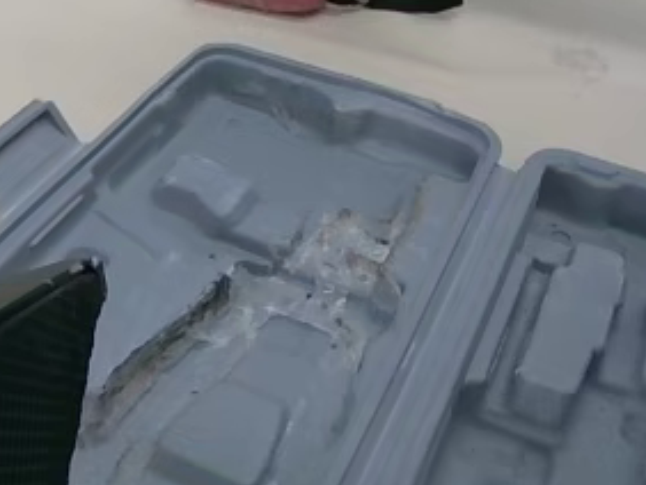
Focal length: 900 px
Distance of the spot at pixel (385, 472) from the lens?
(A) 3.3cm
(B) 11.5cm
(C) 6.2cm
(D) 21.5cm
D
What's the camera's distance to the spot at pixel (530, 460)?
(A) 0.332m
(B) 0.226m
B
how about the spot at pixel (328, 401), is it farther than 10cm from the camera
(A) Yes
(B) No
A
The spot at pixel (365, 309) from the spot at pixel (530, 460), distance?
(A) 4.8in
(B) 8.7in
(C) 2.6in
C
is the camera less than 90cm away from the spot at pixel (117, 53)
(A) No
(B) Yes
B
